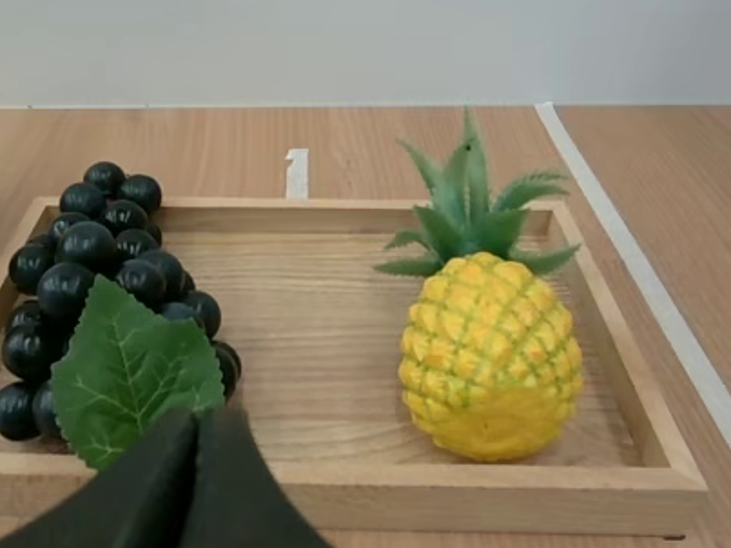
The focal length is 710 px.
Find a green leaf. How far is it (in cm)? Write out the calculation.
Location: (136, 365)
Edge pixels: (55, 397), (190, 323)
Apparent size = √((190 - 55)² + (397 - 323)²) = 154 px
Physical size ≈ 4.7 cm
Depth = focal length · physical size / apparent size = 710 · 4.7 / 154 = 21.7 cm
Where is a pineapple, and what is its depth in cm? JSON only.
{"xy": [490, 365], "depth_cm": 20.7}
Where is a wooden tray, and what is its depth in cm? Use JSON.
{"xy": [312, 322], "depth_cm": 29.9}
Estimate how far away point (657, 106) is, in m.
0.471
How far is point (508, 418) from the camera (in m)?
0.212
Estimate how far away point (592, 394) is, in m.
0.264
